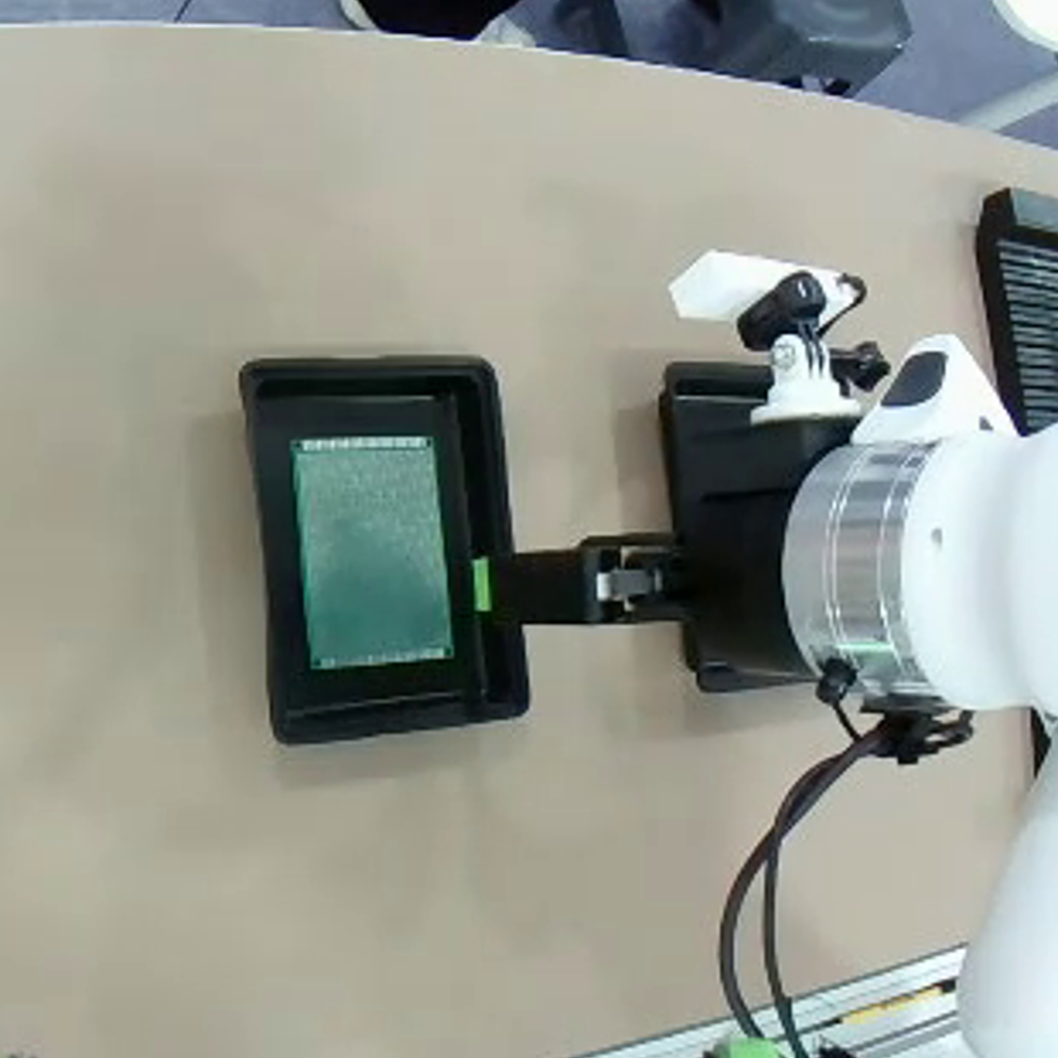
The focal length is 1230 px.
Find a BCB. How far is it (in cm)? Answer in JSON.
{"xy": [373, 540], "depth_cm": 63.9}
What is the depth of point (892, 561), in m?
0.34
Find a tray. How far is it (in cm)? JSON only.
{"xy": [380, 684], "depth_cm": 64.0}
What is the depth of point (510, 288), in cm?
66.5
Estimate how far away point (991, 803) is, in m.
0.79
